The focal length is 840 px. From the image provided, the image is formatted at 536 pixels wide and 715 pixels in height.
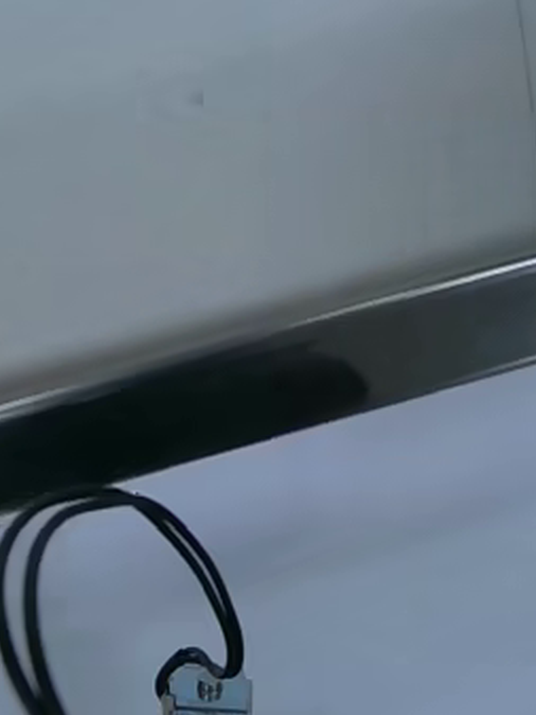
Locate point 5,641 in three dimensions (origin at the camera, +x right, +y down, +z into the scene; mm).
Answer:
(-39, 42, 121)

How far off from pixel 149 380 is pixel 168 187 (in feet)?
0.111

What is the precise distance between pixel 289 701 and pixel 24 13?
108 mm

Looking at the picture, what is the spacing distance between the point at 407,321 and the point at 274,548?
49mm

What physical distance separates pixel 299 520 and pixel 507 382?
3.7 centimetres

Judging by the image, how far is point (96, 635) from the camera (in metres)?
0.123

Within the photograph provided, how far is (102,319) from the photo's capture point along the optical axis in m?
0.113

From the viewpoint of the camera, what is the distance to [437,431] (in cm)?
12.4

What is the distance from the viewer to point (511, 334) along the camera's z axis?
0.093 meters

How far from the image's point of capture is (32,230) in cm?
10.8

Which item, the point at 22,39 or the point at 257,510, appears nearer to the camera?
the point at 22,39

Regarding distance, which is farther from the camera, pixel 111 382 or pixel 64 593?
pixel 64 593

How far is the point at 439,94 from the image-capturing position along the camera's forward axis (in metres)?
0.114

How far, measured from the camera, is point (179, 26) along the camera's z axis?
105 millimetres

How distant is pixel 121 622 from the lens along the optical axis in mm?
124

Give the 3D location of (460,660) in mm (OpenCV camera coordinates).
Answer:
(31, 50, 137)

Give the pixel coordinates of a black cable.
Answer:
(34,643)
